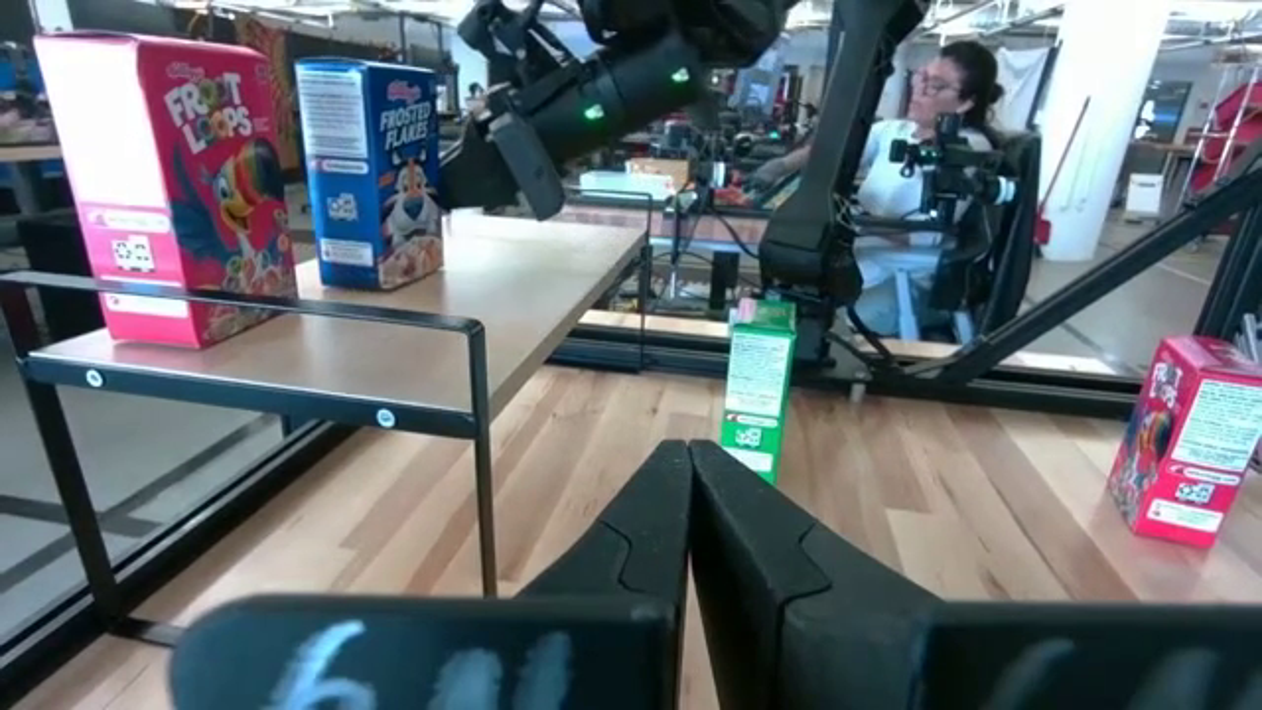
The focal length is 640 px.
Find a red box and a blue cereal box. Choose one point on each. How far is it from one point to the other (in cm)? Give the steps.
Red box: pixel (1193, 430), depth ≈ 39.7 cm
Blue cereal box: pixel (365, 101), depth ≈ 32.8 cm
Difference in the image plane ≈ 52.2 cm
Depth difference = 39.7 − 32.8 = 6.9 cm
Straight-line distance = √(difference in the image plane² + depth difference²) = √(52.2² + 6.9²) = 52.7 cm
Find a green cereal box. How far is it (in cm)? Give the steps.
Position in the image: (764, 318)
Edge pixels: (727, 387), (788, 394)
Size in the image = √((788 − 727)² + (394 − 387)²) = 61 px
Physical size ≈ 4.1 cm
Distance = focal length × physical size / size in the image = 640 × 4.1 / 61 = 43.0 cm
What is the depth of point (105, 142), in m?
0.240
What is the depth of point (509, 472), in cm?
47.4
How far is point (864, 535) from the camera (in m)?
0.420
